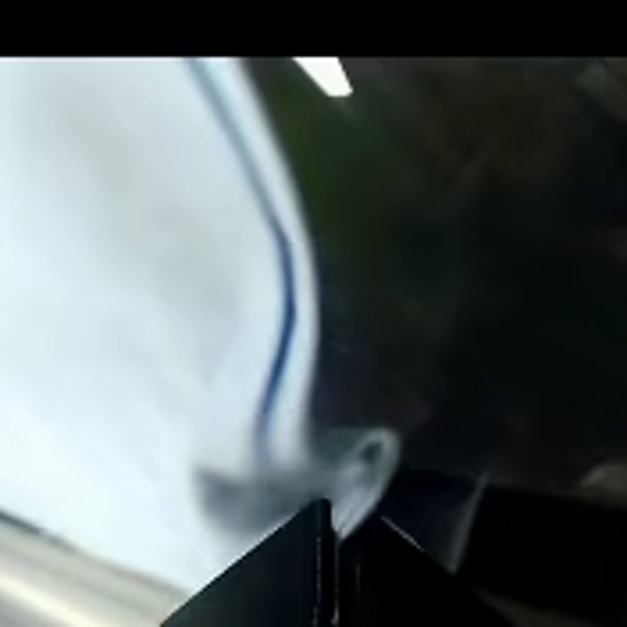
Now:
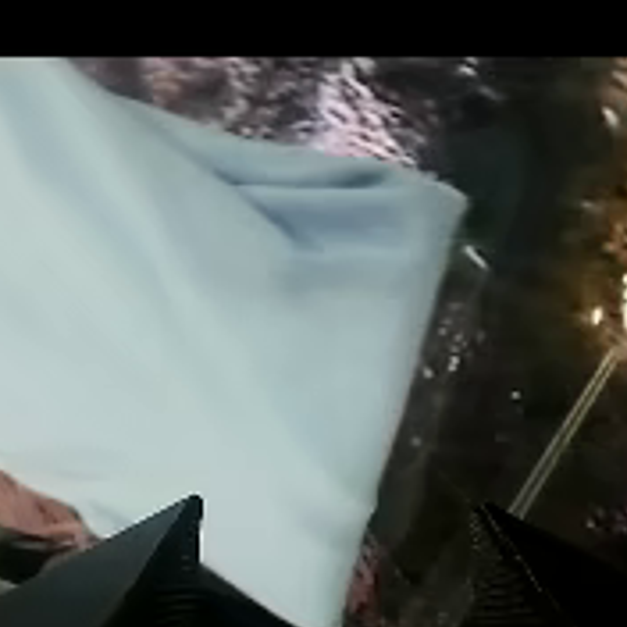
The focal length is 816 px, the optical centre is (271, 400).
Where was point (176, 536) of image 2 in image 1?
on the gripper
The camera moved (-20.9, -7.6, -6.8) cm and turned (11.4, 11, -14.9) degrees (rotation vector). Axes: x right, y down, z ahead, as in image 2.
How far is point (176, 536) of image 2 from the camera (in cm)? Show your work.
Same point in image 1: it moves with the camera, so can't triangulate
Depth: about 15.0 cm
